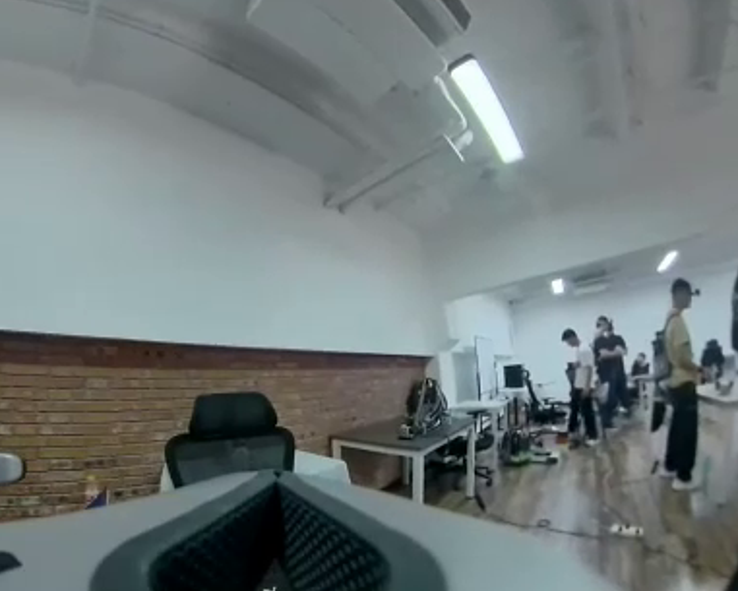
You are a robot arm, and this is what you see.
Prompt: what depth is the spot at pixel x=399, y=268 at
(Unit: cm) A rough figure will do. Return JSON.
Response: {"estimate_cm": 333}

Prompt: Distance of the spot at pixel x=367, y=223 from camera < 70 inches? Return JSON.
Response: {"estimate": false}

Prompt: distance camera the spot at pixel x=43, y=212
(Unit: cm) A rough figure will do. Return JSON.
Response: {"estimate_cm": 81}

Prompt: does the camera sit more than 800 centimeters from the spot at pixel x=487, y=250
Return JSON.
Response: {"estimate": false}

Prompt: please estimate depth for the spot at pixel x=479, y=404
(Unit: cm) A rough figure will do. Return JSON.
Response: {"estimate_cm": 351}

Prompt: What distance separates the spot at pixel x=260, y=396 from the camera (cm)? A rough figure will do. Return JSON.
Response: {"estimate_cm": 103}

